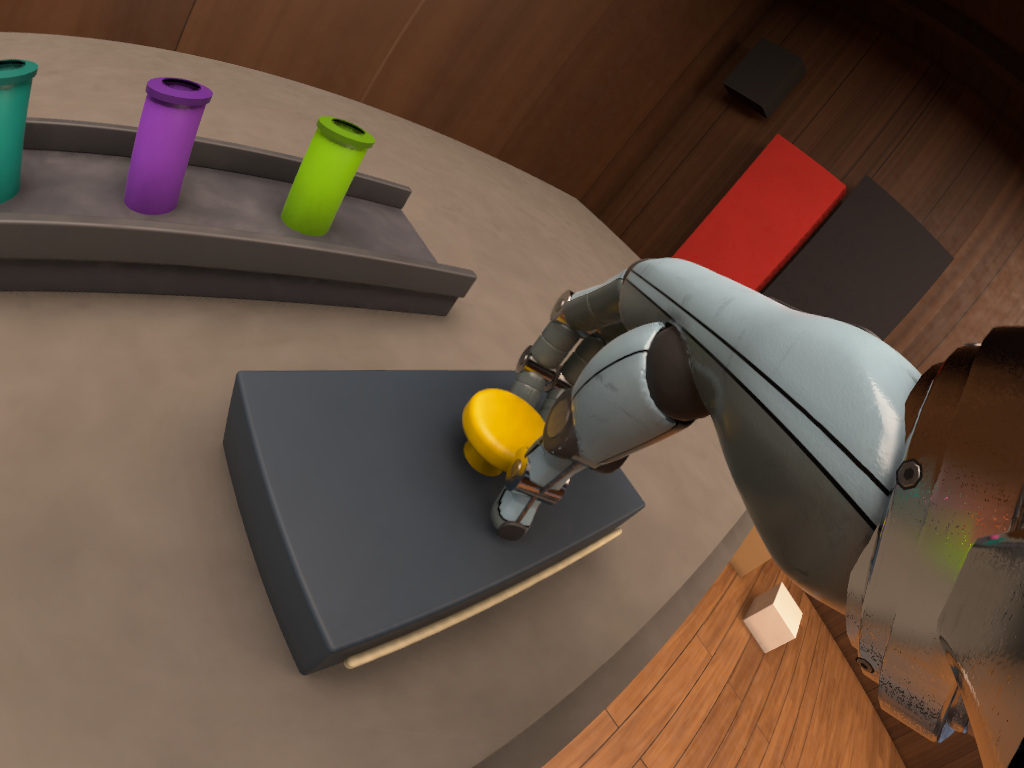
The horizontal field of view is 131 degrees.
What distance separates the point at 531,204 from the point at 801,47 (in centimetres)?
305.1

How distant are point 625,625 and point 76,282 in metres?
0.38

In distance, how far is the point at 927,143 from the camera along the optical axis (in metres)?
1.62

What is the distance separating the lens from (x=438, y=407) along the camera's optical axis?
0.683 ft

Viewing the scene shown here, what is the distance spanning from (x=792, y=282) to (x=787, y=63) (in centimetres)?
151.7

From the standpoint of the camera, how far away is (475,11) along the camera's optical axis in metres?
1.57

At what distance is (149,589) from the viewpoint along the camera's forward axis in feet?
0.38

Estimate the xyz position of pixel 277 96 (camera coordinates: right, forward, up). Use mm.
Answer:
(-377, 551, 463)

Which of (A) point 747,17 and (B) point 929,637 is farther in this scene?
(A) point 747,17

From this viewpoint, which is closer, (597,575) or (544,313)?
(597,575)

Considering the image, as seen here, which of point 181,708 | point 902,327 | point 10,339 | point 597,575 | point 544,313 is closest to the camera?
point 181,708

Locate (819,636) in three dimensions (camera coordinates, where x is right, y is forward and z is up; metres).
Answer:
(1.901, 2.011, -1.561)

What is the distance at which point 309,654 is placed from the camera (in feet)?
0.39

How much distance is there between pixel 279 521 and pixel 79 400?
0.419ft

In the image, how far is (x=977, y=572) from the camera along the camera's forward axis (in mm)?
20

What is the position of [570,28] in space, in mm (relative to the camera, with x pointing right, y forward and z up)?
(310, 1850, 1886)

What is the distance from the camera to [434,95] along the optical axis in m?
1.87

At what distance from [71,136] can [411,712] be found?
41.2 cm

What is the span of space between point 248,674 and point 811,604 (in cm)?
322.8

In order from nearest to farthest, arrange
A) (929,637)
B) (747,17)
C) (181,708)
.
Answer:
(929,637) → (181,708) → (747,17)

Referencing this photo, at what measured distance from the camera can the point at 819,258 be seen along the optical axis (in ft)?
6.79

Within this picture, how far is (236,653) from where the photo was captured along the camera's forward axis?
0.398 feet

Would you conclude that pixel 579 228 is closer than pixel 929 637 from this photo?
No
